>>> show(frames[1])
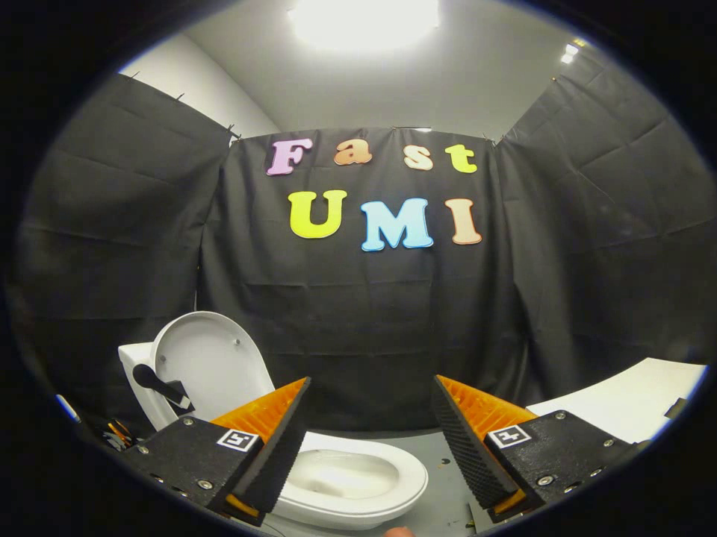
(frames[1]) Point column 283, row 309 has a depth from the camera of 44.8 in.
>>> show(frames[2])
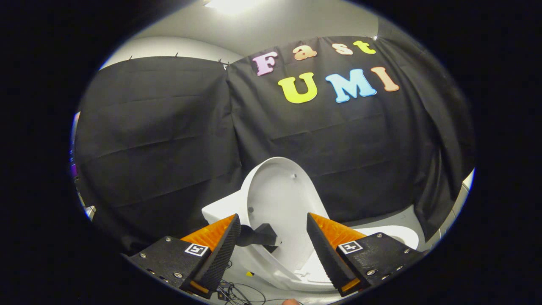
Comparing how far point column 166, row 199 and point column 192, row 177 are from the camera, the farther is point column 192, row 177.
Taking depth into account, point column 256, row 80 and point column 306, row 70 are 19.4 in apart.
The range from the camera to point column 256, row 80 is 44.7 in.
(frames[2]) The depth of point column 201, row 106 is 38.1 in.
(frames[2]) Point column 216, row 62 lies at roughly 44.6 in from the camera.
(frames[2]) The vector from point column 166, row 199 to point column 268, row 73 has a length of 58.4 in.
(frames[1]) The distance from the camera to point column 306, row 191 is 52.8 in.
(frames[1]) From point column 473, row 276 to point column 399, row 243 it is 16.8 in.
